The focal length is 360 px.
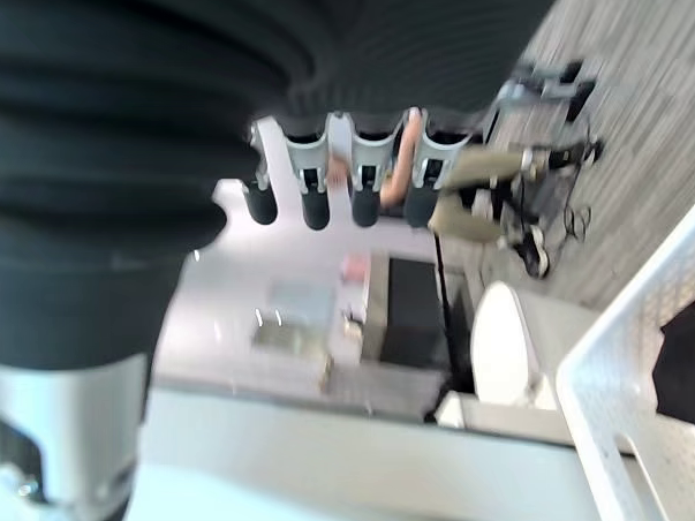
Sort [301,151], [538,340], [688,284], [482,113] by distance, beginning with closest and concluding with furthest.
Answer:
[482,113], [301,151], [688,284], [538,340]

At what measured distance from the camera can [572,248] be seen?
1.40 metres

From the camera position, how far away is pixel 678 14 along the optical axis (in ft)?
3.51

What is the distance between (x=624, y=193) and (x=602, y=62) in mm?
504

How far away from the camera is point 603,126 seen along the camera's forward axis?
1330 mm

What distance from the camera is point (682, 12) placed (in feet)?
3.46

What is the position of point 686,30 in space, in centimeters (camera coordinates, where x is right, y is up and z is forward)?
(91.8, 62.3, 104.7)

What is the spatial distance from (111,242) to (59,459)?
0.165ft

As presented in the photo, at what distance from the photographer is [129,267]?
5.7 cm

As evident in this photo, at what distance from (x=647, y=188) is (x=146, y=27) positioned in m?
1.43

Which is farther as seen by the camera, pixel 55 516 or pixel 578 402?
pixel 578 402

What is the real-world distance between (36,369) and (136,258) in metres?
0.03

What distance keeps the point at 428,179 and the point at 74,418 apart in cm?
13.4

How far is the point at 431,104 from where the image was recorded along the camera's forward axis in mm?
84

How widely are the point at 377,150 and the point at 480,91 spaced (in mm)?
65

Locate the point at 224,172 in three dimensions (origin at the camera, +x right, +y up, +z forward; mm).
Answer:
(-21, 15, 62)

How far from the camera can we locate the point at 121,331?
0.211 ft

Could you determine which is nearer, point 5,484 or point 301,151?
point 5,484

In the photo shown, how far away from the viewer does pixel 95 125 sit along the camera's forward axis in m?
0.05

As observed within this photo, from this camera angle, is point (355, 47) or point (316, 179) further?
point (316, 179)

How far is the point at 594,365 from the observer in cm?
41.2

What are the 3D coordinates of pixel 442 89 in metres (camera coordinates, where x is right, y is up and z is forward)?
(0.020, 0.036, 0.080)

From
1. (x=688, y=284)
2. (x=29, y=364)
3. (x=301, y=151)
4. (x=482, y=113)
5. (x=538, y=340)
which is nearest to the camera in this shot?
(x=29, y=364)
